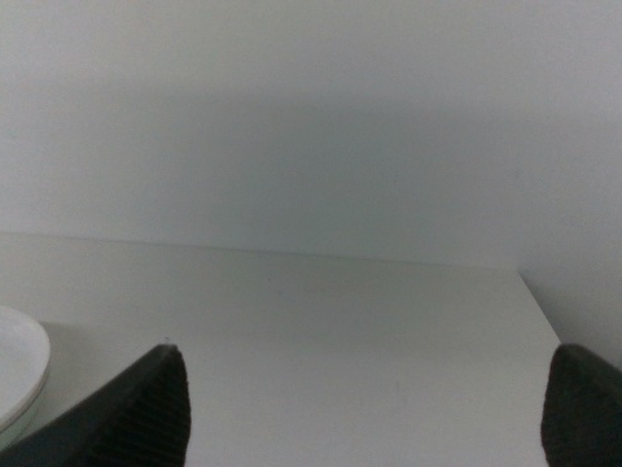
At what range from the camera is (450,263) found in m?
0.67

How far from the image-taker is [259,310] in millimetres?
543

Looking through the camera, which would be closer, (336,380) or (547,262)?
(336,380)

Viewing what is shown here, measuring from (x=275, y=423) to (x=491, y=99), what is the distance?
390 millimetres

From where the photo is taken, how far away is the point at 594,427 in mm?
98

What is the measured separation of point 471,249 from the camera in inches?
25.89

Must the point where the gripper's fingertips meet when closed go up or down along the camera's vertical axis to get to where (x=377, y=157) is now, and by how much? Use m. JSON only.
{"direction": "up", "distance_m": 0.113}

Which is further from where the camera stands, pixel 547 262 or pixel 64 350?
pixel 547 262

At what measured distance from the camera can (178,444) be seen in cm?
11.2

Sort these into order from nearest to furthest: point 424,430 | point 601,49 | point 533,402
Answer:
1. point 424,430
2. point 533,402
3. point 601,49

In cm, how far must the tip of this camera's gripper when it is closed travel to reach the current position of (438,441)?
30.7

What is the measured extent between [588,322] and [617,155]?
0.664 ft

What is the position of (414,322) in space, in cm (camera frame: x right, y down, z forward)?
(9.6, 8.3, 54.4)

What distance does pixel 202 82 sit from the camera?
0.60m

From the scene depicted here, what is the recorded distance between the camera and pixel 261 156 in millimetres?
624

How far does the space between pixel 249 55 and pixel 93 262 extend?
26.4cm

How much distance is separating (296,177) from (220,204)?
89 mm

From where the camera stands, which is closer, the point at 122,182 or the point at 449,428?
the point at 449,428

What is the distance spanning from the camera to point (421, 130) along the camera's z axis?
0.61 m

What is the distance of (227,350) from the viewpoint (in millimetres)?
480

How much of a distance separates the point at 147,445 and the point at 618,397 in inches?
3.01

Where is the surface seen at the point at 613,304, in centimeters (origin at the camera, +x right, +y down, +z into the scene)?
(35.3, 8.2, 67.6)

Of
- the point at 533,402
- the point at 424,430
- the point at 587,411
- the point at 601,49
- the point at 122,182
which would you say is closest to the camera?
the point at 587,411

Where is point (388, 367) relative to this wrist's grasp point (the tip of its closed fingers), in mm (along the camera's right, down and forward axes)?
(51, 76, 353)

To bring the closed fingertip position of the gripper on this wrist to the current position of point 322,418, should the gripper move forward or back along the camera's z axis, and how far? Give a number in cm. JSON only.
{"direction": "forward", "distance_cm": 29.0}

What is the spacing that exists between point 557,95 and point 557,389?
54.7cm

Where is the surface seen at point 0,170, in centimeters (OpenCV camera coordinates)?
(-33.2, -6.7, 64.1)
